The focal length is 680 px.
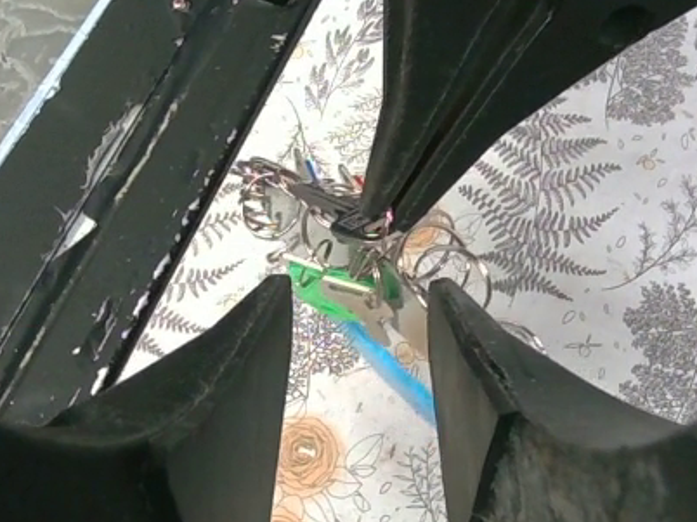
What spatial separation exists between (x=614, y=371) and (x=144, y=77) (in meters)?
0.338

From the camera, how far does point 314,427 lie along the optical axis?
1.222 feet

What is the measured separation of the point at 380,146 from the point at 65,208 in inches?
11.97

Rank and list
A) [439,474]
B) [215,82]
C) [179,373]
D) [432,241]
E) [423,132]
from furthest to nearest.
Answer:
[215,82], [432,241], [439,474], [423,132], [179,373]

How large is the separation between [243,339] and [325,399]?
0.913 ft

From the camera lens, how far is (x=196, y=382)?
9.0 centimetres

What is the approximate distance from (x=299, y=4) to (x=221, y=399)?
0.419 m

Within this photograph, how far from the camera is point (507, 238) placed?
16.07 inches

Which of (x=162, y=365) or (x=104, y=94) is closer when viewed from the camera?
(x=162, y=365)

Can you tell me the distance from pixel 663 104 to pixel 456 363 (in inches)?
15.99

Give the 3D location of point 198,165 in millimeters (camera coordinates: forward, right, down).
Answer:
(417, -92, -59)

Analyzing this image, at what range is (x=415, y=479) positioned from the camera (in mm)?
366

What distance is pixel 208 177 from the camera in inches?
16.34

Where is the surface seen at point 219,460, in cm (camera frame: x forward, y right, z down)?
(7.8, -1.4, 2.2)

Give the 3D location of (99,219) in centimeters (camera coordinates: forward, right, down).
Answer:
(40.4, -14.7, -2.5)

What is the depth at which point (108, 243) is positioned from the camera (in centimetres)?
40.0

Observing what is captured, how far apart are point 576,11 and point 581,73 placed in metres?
0.015

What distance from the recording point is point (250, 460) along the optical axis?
9.9cm

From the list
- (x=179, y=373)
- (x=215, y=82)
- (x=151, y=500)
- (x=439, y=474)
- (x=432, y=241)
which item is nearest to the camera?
(x=151, y=500)

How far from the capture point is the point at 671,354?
0.389m

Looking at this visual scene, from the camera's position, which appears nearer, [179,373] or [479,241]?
[179,373]

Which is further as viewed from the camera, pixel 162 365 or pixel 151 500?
pixel 162 365

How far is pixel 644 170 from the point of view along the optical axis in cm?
42.4
